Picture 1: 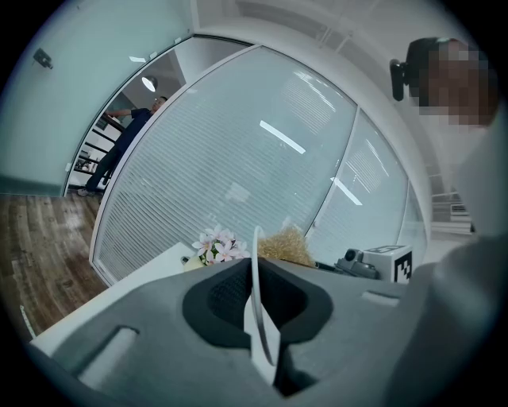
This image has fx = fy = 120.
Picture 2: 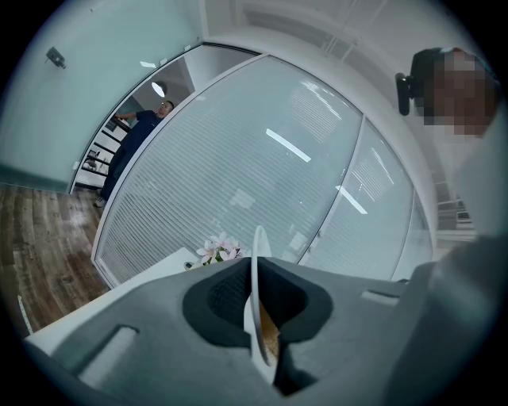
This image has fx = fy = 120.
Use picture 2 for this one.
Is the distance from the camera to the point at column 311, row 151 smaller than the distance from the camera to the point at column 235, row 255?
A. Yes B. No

B

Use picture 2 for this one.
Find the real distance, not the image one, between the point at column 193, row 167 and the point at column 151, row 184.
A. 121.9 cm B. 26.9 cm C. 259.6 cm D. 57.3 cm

B

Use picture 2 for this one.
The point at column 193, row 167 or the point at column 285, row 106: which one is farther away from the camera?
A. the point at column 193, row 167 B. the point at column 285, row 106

B

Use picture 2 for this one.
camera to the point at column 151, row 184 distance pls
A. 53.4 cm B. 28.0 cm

A

